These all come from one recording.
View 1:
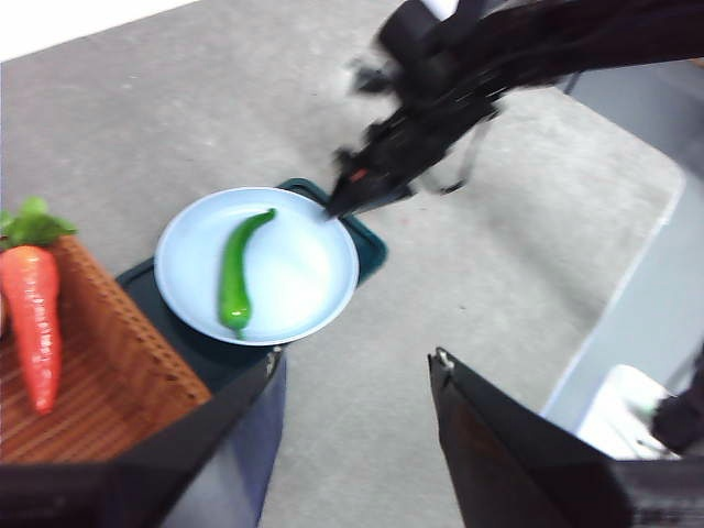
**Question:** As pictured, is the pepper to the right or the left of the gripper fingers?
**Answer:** left

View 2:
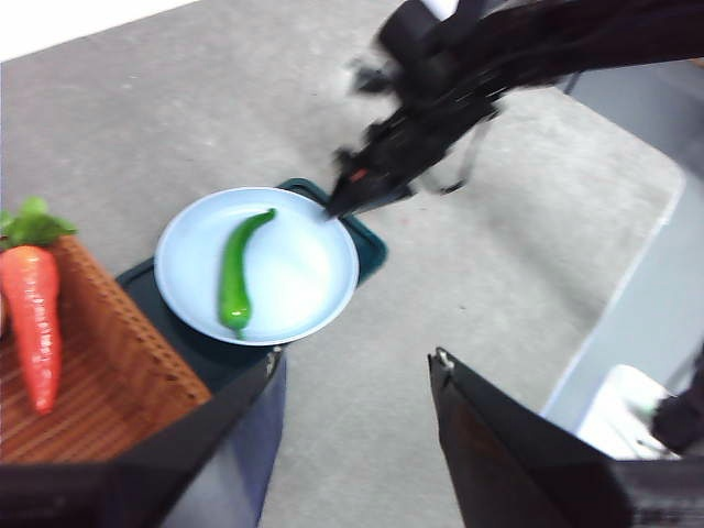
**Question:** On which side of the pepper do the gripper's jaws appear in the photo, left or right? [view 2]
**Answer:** right

